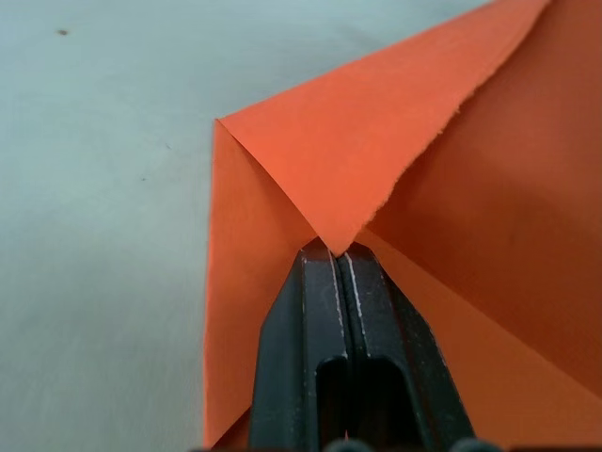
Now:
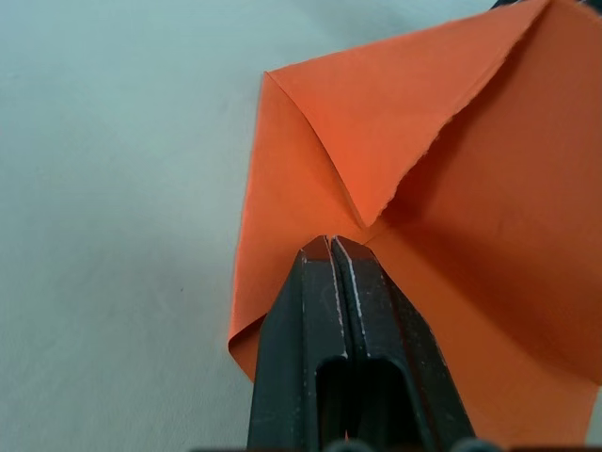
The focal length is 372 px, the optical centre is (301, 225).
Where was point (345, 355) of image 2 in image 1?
on the gripper
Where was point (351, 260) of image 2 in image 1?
on the gripper
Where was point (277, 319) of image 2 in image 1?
on the gripper
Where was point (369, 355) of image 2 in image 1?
on the gripper
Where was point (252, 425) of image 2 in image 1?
on the gripper
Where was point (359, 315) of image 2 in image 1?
on the gripper
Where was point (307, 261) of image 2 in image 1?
on the gripper
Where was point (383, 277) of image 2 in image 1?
on the gripper
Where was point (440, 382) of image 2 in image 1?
on the gripper
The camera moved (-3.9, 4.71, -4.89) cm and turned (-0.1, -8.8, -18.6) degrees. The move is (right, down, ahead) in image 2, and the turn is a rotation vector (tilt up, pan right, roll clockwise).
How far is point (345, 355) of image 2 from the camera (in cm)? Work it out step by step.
Match in image 1: it moves with the camera, so can't triangulate
Depth by eye: about 5.9 cm
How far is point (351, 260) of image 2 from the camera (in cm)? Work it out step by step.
Match in image 1: it moves with the camera, so can't triangulate
Depth by eye: about 7.4 cm
